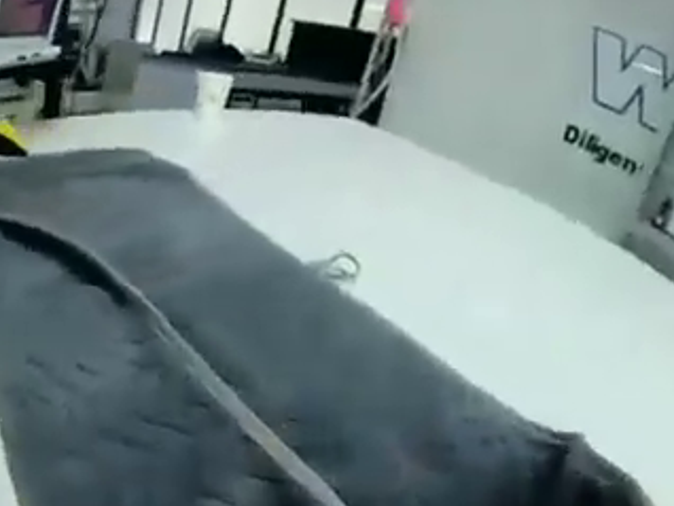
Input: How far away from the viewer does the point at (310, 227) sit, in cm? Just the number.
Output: 42.6
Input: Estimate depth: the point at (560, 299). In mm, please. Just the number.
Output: 434
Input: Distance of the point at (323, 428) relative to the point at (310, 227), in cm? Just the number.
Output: 25.2
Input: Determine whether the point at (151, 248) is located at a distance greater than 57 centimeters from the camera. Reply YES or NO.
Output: NO
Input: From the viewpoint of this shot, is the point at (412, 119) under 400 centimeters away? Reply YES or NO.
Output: YES
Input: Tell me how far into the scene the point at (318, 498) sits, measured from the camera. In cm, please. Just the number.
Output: 15.7
